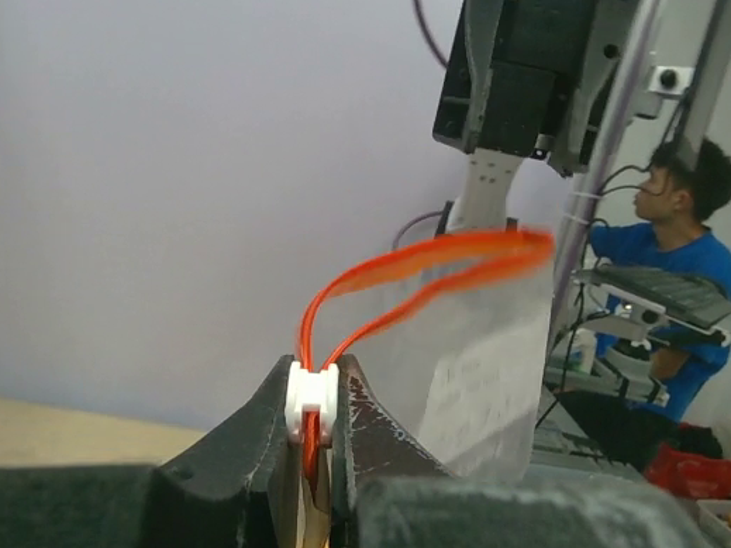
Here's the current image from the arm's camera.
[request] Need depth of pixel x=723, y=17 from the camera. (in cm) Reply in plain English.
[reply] Somewhere near 64cm.
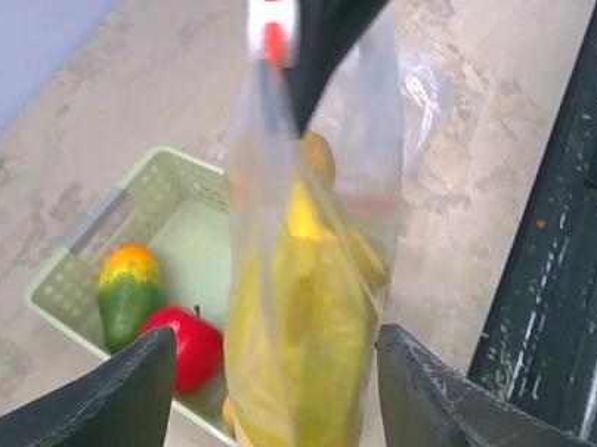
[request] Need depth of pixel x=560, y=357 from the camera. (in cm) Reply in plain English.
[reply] Somewhere near 48cm.
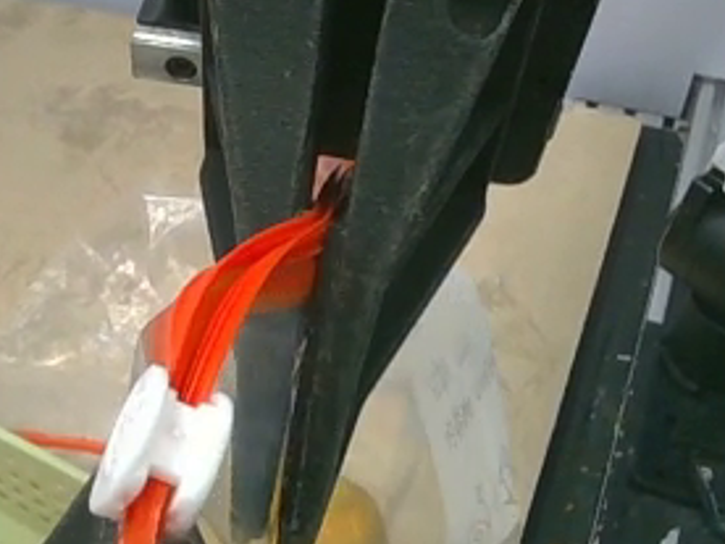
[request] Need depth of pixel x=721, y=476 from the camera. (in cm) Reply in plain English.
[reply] Somewhere near 59cm.
